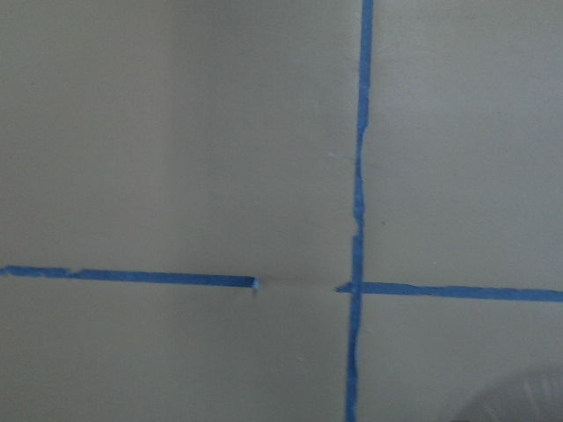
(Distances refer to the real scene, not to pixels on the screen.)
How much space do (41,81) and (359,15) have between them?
317 mm

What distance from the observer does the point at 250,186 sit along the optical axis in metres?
0.37

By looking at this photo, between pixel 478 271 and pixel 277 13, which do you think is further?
pixel 277 13

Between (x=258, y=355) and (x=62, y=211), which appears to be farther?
(x=62, y=211)

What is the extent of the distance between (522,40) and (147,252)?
0.39m

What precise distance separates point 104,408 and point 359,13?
434mm

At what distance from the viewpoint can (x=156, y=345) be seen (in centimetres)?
37.3

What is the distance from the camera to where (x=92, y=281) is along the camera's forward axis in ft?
1.26

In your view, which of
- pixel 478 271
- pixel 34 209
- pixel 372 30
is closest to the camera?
pixel 478 271

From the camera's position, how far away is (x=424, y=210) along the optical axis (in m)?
0.35

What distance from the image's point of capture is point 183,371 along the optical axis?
1.210ft

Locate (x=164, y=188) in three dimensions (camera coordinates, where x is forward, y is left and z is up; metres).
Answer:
(0.383, 0.111, 0.020)

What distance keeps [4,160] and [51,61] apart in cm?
11.0

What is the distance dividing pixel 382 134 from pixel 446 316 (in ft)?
0.55

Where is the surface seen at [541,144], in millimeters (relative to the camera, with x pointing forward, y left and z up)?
(349, -222, 56)

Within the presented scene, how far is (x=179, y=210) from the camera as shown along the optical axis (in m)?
0.38

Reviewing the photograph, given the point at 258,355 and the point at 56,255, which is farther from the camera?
the point at 56,255

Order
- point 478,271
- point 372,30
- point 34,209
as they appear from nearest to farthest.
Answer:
1. point 478,271
2. point 372,30
3. point 34,209

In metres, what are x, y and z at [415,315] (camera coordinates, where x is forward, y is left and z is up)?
(0.350, -0.114, -0.091)

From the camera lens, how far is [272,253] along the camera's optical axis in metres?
0.37

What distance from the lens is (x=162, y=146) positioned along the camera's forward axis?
0.39 m

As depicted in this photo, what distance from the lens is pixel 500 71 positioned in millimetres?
357

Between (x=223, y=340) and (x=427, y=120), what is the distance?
0.878 feet
